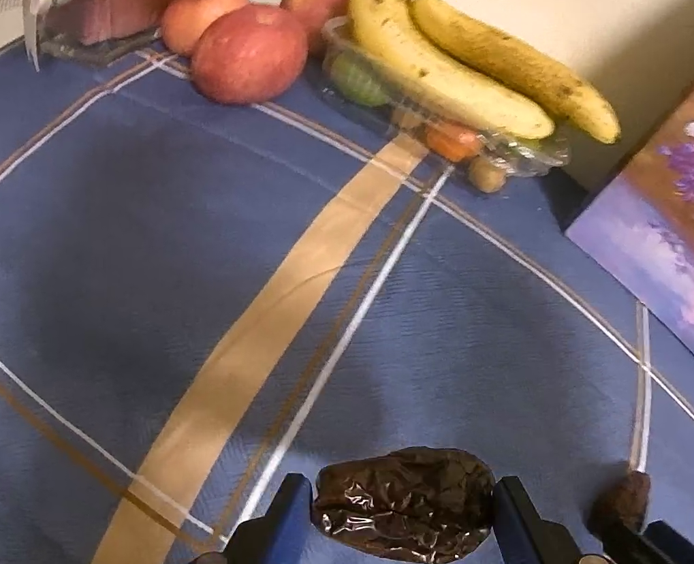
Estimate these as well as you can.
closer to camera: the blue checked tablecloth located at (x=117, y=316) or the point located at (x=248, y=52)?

blue checked tablecloth

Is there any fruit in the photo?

Yes, there is fruit near the top of the photo.

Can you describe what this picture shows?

A gripper holds a dark, wrinkled, shiny item resembling a date above a blue cloth with white, brown and tan stripes, with bananas and other fruit at the far side and part of a purple floral picture on the right.

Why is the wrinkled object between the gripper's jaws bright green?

It isn't green; it's dark brown.

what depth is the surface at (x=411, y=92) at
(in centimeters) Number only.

25.7

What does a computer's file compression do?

It encodes data more compactly so that files take up less storage space.

